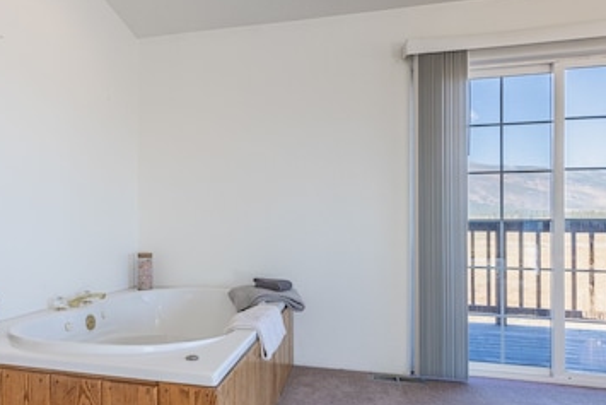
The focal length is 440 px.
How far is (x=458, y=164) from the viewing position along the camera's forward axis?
9.33 feet

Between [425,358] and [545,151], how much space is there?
1.45 m

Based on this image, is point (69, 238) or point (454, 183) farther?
point (454, 183)

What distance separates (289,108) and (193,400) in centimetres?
219

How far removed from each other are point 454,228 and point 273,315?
1294 mm

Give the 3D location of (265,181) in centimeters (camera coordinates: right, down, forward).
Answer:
(-29, -13, 304)

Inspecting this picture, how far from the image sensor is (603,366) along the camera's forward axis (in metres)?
2.92

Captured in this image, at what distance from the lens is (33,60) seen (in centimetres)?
204

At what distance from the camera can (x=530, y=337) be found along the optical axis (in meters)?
2.98

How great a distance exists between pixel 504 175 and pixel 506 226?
319 mm

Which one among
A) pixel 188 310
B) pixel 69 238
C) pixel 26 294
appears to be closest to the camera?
pixel 26 294

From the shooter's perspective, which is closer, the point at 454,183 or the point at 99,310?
the point at 99,310

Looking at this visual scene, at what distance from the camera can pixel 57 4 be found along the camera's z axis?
7.35 ft

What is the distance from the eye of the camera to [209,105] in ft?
10.2

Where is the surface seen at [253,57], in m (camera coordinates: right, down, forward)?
(-0.37, -0.99, 3.09)

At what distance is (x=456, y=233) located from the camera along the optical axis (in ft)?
9.25

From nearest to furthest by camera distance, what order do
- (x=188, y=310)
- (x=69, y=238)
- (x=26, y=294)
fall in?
(x=26, y=294) < (x=69, y=238) < (x=188, y=310)

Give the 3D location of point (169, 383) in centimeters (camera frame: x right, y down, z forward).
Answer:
(-41, 56, 126)

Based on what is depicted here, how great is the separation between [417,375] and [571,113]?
1820 mm

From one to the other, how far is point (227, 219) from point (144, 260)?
0.66 m

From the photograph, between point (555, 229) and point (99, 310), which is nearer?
point (99, 310)

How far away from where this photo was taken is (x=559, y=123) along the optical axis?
9.85 ft

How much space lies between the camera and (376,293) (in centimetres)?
291
